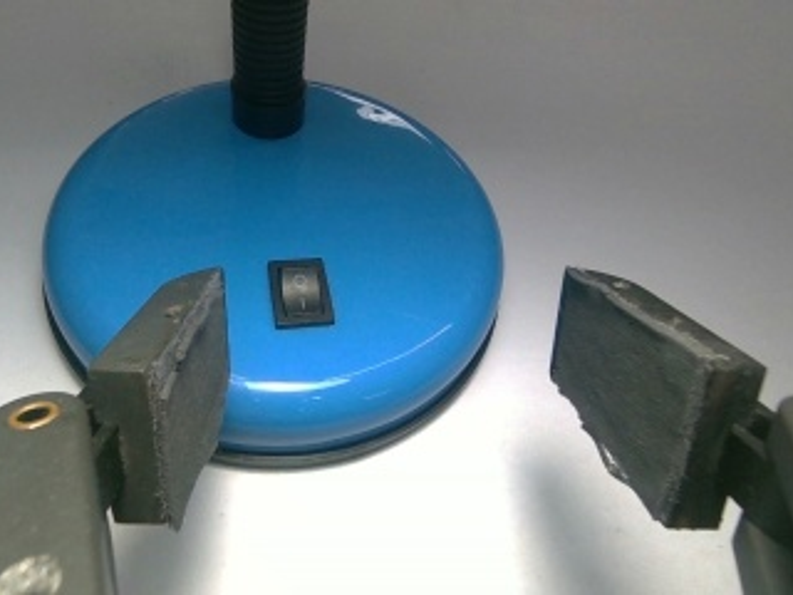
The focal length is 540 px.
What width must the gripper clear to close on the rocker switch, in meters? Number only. 0.014
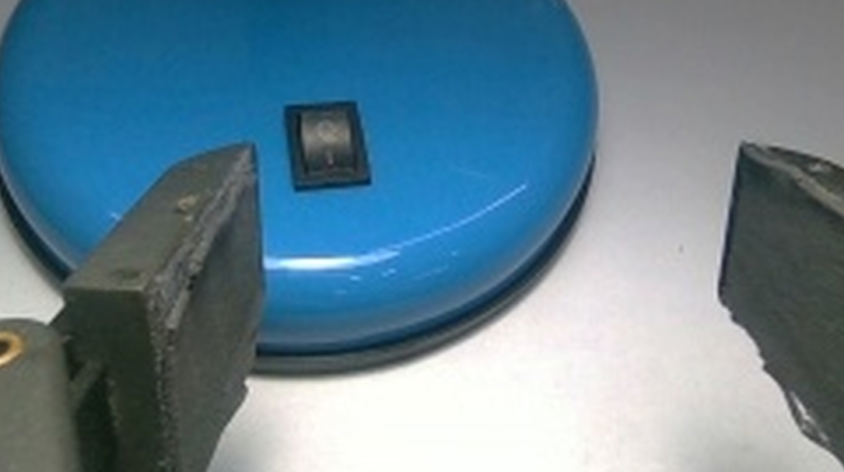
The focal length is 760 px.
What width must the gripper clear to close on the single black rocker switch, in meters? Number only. 0.014
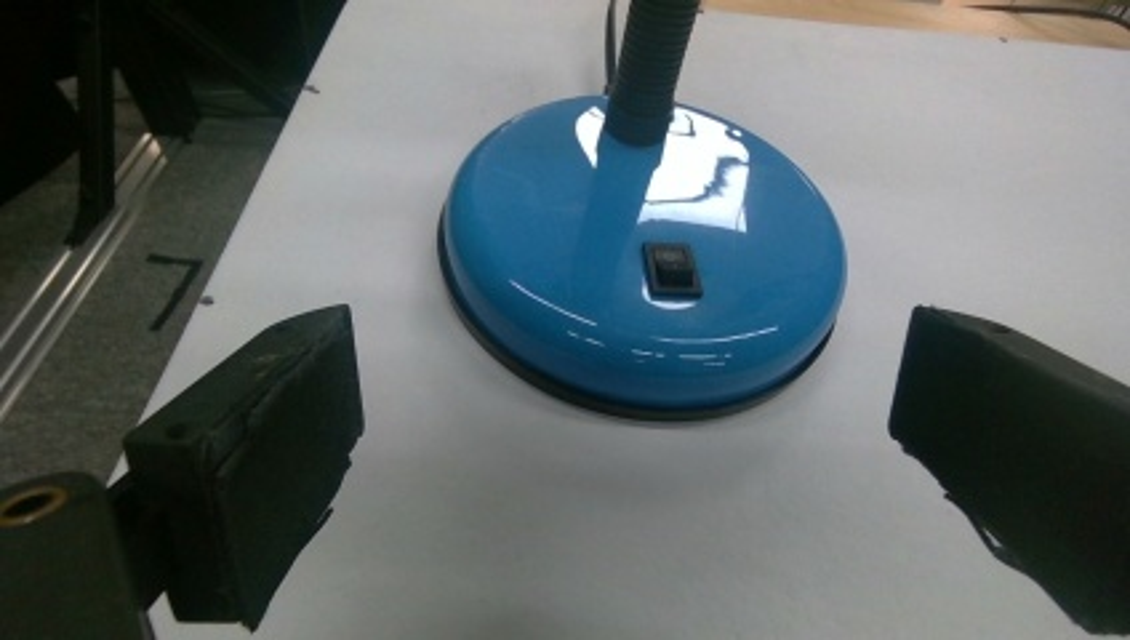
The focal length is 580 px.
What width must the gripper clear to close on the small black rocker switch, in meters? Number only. 0.015
